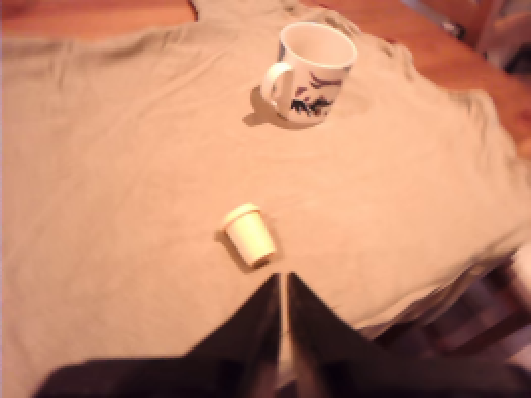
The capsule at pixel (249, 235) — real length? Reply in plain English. Physically, the capsule at pixel (249, 235) is about 45 mm in length.
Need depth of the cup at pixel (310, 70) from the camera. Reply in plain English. The distance between the lens and the cup at pixel (310, 70) is 368 mm.
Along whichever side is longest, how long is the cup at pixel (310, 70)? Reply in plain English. Taking its longest dimension, the cup at pixel (310, 70) measures about 108 mm.
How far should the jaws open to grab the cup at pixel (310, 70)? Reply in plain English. The cup at pixel (310, 70) is roughly 71 mm across.
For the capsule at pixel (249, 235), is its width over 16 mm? yes
